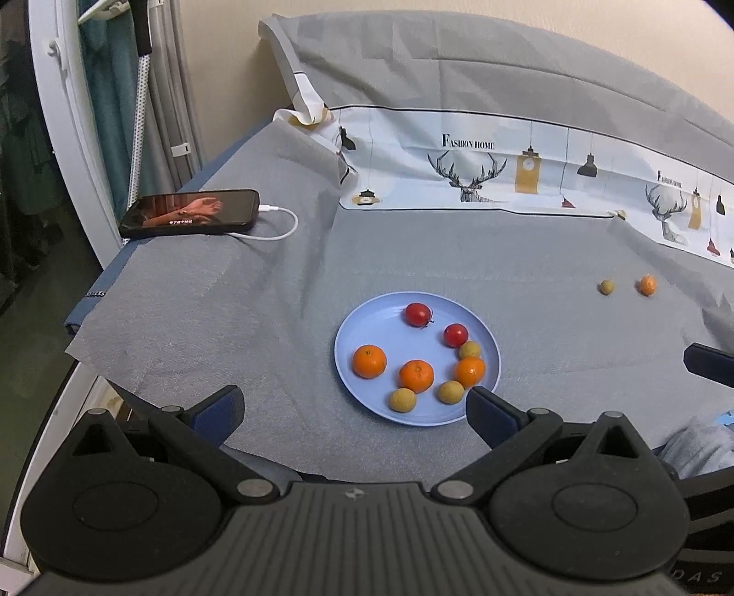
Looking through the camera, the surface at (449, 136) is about 0.682 m away.
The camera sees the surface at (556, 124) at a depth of 0.615 m.
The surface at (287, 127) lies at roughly 0.483 m from the camera.
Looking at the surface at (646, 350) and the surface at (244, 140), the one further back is the surface at (244, 140).
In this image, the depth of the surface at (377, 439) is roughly 0.338 m.
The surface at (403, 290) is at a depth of 0.509 m.
